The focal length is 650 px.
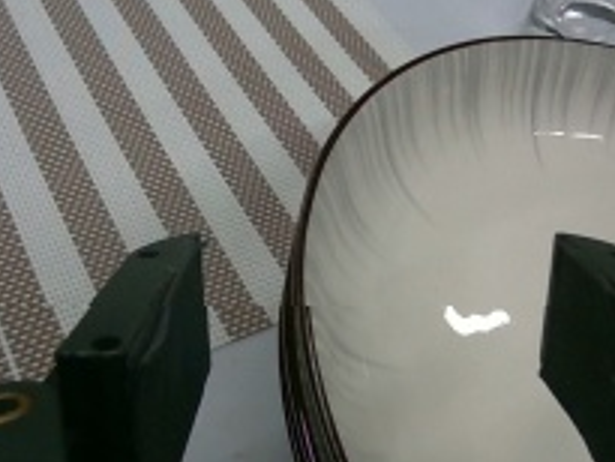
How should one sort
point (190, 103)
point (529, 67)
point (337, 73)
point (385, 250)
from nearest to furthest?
point (385, 250)
point (529, 67)
point (190, 103)
point (337, 73)

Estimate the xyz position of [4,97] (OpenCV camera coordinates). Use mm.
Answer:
(-88, -39, 192)

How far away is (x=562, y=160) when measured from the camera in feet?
0.626

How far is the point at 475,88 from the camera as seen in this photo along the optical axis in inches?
6.87

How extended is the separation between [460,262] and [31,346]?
107mm

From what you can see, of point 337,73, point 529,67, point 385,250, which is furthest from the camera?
point 337,73

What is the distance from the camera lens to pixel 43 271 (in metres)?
0.161

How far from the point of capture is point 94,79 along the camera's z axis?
204mm

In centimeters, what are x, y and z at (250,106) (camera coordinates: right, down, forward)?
(-1.8, -4.0, 21.0)

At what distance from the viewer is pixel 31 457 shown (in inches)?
2.31

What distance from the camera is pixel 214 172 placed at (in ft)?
0.624

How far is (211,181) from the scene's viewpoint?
18.8 centimetres

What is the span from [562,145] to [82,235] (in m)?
0.138

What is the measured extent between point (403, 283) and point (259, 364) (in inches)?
1.59

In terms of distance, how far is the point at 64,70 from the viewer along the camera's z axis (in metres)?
0.204

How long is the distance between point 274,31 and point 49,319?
133 mm

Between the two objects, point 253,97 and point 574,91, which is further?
point 253,97

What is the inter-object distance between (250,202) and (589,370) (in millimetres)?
115

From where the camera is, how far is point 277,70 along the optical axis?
22.3cm

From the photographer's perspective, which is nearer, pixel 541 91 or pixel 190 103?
pixel 541 91

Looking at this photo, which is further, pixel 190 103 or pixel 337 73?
pixel 337 73

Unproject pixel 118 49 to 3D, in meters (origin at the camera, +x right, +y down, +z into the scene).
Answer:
(-0.061, -0.059, 0.214)

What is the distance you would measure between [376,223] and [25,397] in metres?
0.102
